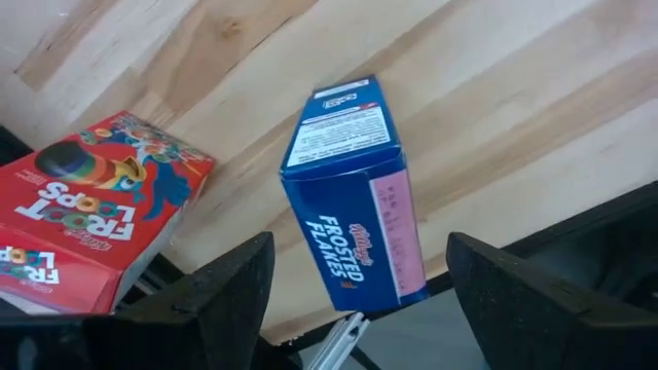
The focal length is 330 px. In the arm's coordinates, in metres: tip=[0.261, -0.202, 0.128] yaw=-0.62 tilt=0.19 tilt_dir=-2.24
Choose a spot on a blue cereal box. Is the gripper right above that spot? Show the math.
Blue cereal box: at (355, 195)
Where the gripper would land: (360, 223)
Gap right in the picture ≈ -0.002 m
Gap up in the picture ≈ 0.012 m
Picture right, in the arm's axes = (cos(yaw), sin(yaw)) = (cos(-0.62), sin(-0.62)) = (0.814, -0.581)
Picture up, in the arm's axes = (-sin(yaw), cos(yaw)) = (0.581, 0.814)
Move = gap right × picture right + gap up × picture up = -0.002 × (0.814, -0.581) + 0.012 × (0.581, 0.814) = (0.005, 0.011) m
Target = tip + move = (0.261, -0.202) + (0.005, 0.011) = (0.266, -0.191) m
Length of the move = √(0.005² + 0.011²) = 0.012 m
Lined up (within 0.02 m)? 0.012 < 0.02, so yes
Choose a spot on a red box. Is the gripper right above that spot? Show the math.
Red box: at (94, 220)
Where the gripper would land: (360, 223)
Gap right in the picture ≈ -0.120 m
Gap up in the picture ≈ -0.017 m
Picture right, in the arm's axes = (cos(yaw), sin(yaw)) = (cos(-0.62), sin(-0.62)) = (0.814, -0.581)
Picture up, in the arm's axes = (-sin(yaw), cos(yaw)) = (0.581, 0.814)
Move = gap right × picture right + gap up × picture up = -0.120 × (0.814, -0.581) + (-0.017) × (0.581, 0.814) = (-0.108, 0.056) m
Target = tip + move = (0.261, -0.202) + (-0.108, 0.056) = (0.153, -0.146) m
Length of the move = √((-0.108)² + 0.056²) = 0.122 m
Lined up (within 0.02 m)? 0.122 ≥ 0.02, so no
